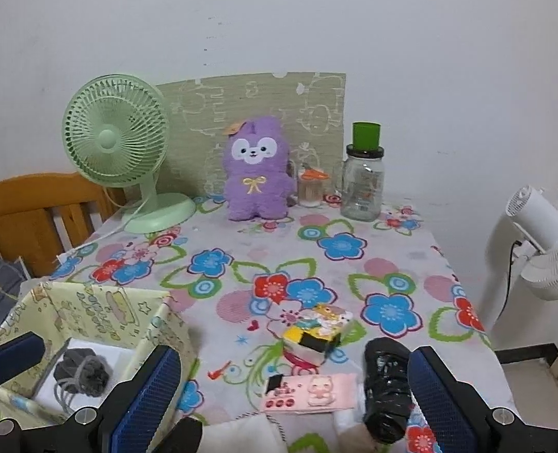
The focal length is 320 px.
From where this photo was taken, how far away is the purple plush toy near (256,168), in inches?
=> 24.2 in
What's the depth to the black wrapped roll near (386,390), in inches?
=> 9.8 in
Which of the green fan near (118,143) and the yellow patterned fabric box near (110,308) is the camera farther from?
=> The green fan
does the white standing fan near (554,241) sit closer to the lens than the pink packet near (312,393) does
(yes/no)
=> No
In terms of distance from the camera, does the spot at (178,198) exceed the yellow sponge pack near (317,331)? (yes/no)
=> Yes
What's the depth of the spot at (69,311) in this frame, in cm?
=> 31.3 cm
